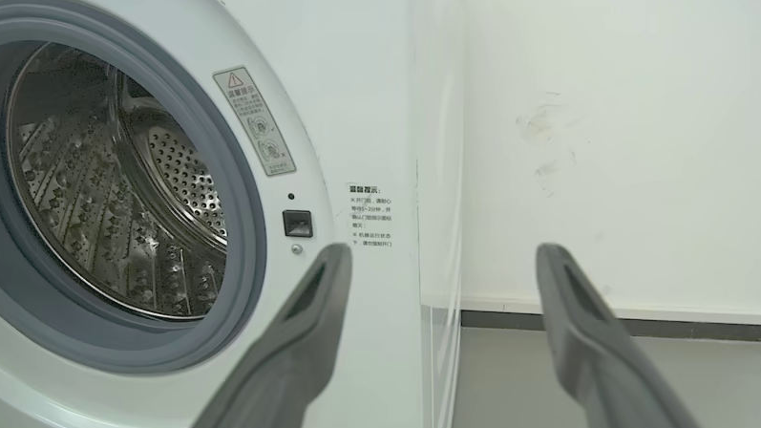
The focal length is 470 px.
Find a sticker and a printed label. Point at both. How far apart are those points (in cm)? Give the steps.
Sticker: at (233, 79), depth ~ 33.7 cm
Printed label: at (373, 218), depth ~ 34.4 cm
Offset across the image ~ 14.1 cm
Depth offset = 34.4 - 33.7 = 0.7 cm
Straight-line distance = sqrt(offset across the image**2 + depth offset**2) = sqrt(14.1**2 + 0.7**2) = 14.1 cm
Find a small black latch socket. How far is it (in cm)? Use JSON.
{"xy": [297, 218], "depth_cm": 37.3}
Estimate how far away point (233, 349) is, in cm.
43.1
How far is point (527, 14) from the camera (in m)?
0.838
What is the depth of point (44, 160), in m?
0.632
